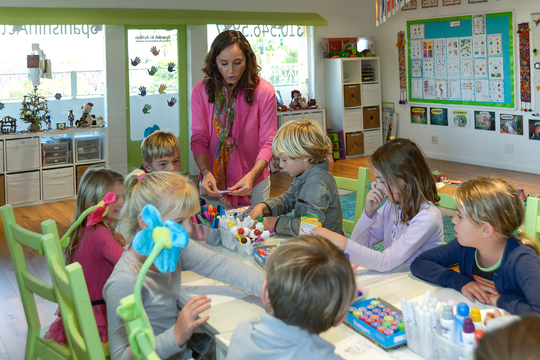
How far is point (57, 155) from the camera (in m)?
5.08
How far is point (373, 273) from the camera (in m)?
1.57
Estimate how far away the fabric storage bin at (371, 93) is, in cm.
731.2
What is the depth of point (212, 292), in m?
1.46
